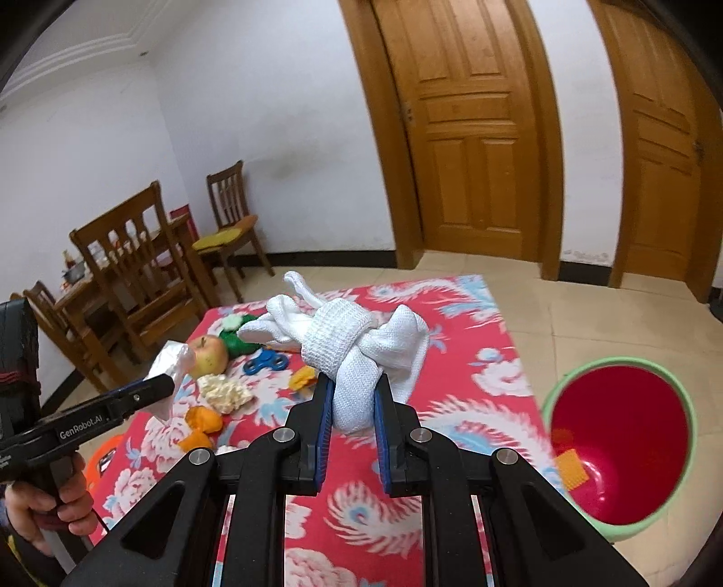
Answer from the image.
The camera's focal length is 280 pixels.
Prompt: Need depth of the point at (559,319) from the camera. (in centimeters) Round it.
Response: ~104 cm

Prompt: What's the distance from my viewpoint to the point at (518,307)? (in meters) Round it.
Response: ~1.18 m

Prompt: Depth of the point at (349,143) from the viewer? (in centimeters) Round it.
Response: ~138 cm

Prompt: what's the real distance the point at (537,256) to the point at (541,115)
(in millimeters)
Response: ~851 mm

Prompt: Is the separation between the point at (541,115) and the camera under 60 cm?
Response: no

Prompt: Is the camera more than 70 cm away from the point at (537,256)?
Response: yes

